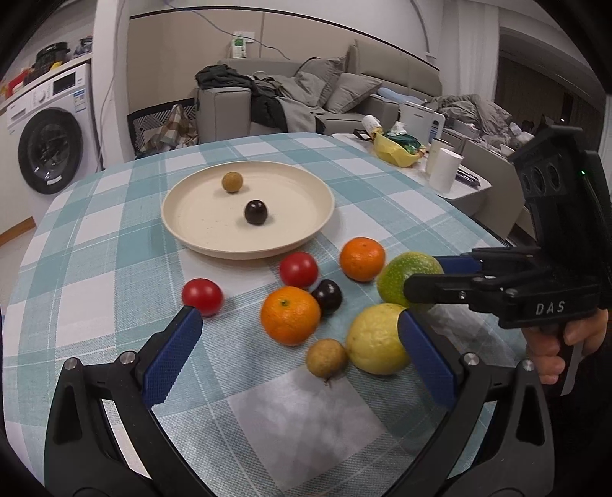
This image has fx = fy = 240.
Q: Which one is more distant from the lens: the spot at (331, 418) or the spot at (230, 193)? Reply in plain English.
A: My answer is the spot at (230, 193).
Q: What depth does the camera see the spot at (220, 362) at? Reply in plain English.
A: 0.138 m or so.
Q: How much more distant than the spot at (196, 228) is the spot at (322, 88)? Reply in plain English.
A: 1.096 m, approximately.
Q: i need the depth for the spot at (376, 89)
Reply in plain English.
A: The spot at (376, 89) sits about 1.441 m away.
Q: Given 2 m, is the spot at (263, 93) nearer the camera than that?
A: Yes.
